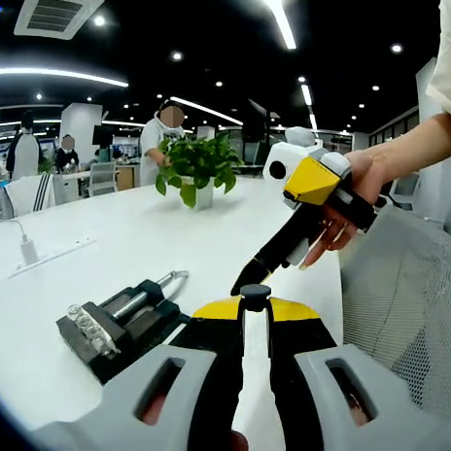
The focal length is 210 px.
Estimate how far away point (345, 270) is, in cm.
37.0
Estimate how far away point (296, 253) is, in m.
0.194
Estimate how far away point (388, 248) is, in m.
0.276
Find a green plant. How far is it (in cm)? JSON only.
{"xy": [201, 159], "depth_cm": 70.0}
